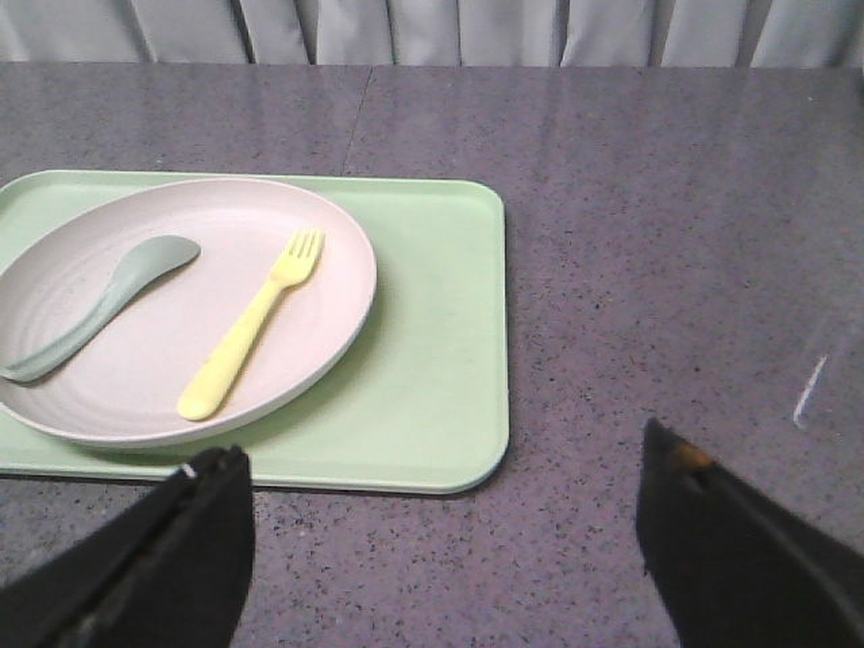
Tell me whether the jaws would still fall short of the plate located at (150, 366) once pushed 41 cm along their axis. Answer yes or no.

No.

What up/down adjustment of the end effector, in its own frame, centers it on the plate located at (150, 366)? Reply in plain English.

The up/down offset of the plate located at (150, 366) from the tool axis, in the gripper's own frame, is 9.5 cm down.

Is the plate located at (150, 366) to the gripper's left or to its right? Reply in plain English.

Horizontally, the plate located at (150, 366) is offset from the gripper to the left.

